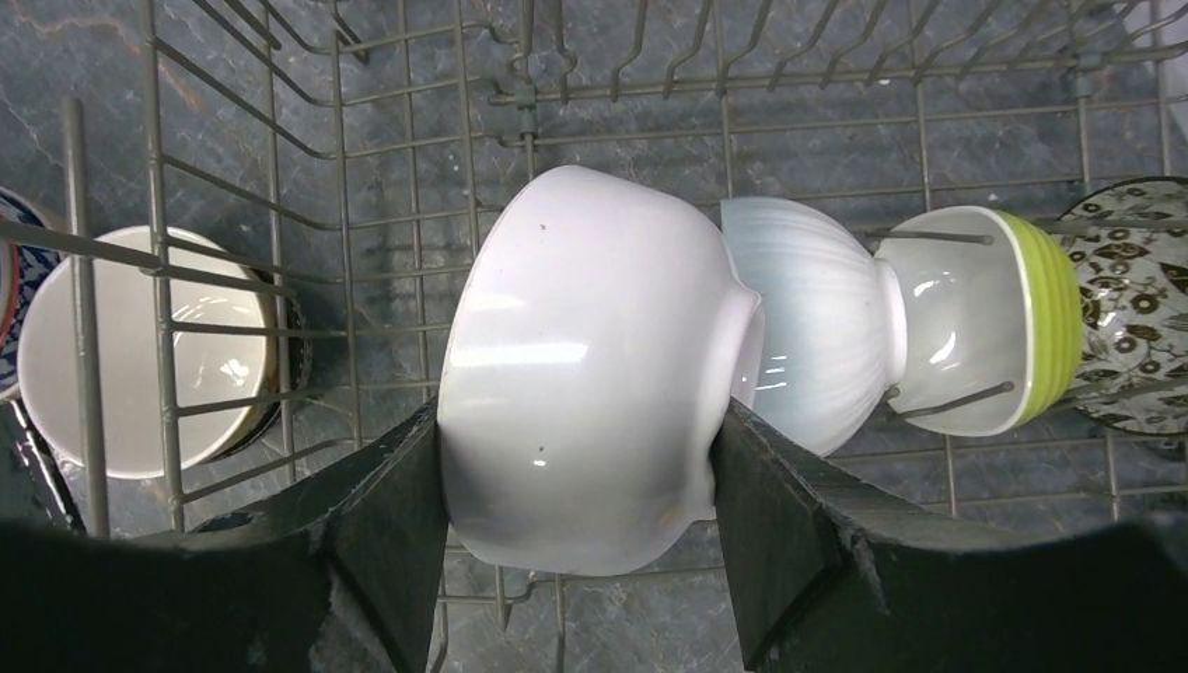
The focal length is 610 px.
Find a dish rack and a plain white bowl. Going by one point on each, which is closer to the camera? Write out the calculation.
Dish rack: at (876, 108), depth ≈ 36.7 cm
Plain white bowl: at (604, 349), depth ≈ 11.9 cm
Compare the depths: 11.9 < 36.7
Closer to the camera: plain white bowl
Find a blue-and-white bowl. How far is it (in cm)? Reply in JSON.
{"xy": [38, 267], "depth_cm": 28.3}
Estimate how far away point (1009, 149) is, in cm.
36.7
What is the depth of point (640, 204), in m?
0.138
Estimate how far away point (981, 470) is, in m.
0.360
